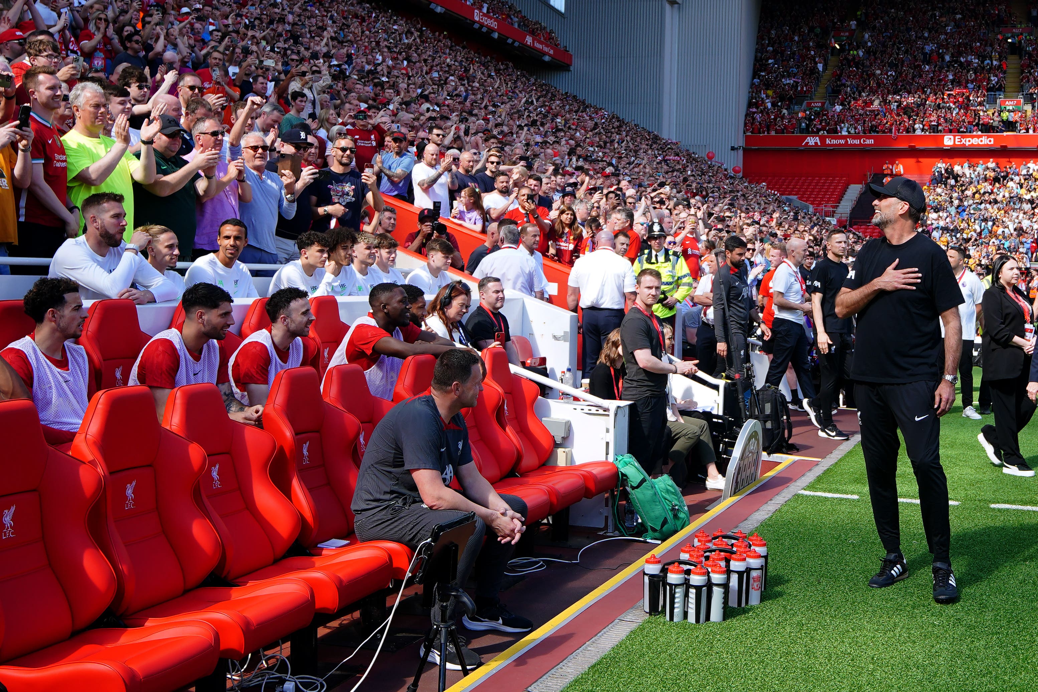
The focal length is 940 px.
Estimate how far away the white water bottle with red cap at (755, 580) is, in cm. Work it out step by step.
Endpoints: (754, 548), (756, 604)
Physical size ≈ 27.6 cm
Size in the image = √((756 - 754)² + (604 - 548)²) = 56 px
Distance = focal length × physical size / size in the image = 940 × 27.6 / 56 = 463.3 cm
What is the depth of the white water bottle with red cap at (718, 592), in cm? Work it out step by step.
Endpoints: (718, 563), (718, 621)
Physical size ≈ 27.3 cm
Size in the image = 621 - 563 = 58 px
Distance = focal length × physical size / size in the image = 940 × 27.3 / 58 = 442.4 cm
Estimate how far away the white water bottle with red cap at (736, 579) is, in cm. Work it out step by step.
Endpoints: (738, 552), (737, 607)
Physical size ≈ 27.0 cm
Size in the image = √((738 - 737)² + (607 - 552)²) = 55 px
Distance = focal length × physical size / size in the image = 940 × 27.0 / 55 = 461.5 cm
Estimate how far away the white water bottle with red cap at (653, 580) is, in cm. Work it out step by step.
Endpoints: (654, 554), (653, 613)
Physical size ≈ 28.7 cm
Size in the image = √((654 - 653)² + (613 - 554)²) = 59 px
Distance = focal length × physical size / size in the image = 940 × 28.7 / 59 = 457.3 cm
